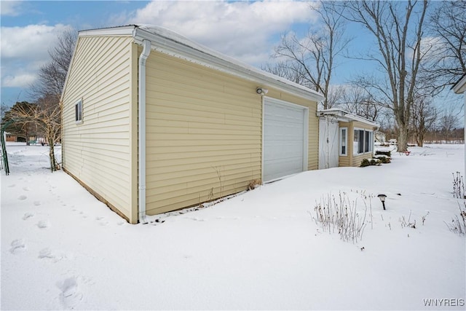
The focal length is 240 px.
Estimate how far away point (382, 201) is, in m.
4.03
